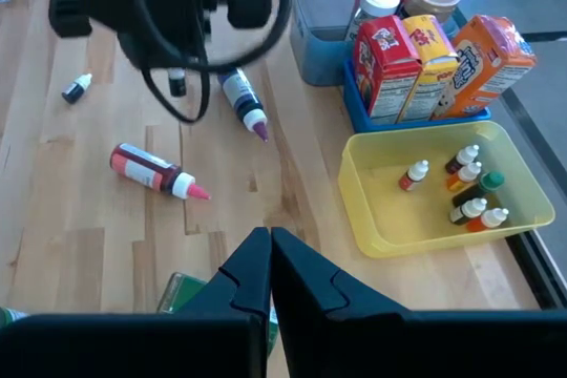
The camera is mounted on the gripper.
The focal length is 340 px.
<question>Tell me whether the tiny dark bottle at (x=74, y=92) needs to go down or up in the image to reach the small bottle at (x=137, y=164).</question>
<answer>down</answer>
<question>Which direction, right or left, would a robot push the small bottle at (x=137, y=164) to get it to the yellow bin at (x=400, y=225)?</question>
<answer>right</answer>
<question>is the small bottle at (x=137, y=164) down or up from the purple-tipped bottle at (x=244, y=101) in the frame</question>
<answer>down</answer>
<question>To end up at the tiny dark bottle at (x=74, y=92), should the purple-tipped bottle at (x=244, y=101) be nudged left or right?</question>
<answer>left</answer>
<question>When the yellow bin at (x=400, y=225) is moved to the small bottle at (x=137, y=164), is the motion up or down in the image?</question>
<answer>up</answer>
